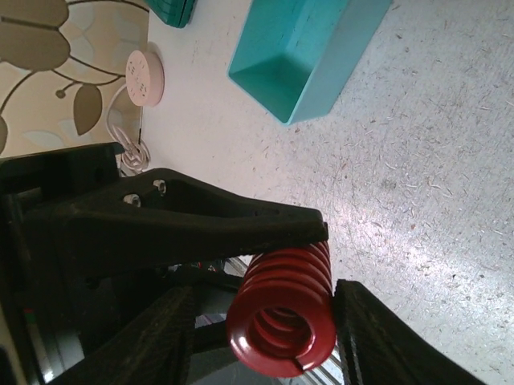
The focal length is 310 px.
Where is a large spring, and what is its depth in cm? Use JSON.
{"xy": [281, 329], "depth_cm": 9.6}
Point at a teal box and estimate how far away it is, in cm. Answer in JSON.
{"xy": [300, 48], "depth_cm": 35.6}
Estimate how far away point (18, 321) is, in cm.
10.6
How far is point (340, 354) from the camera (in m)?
0.09
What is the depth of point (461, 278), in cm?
28.2
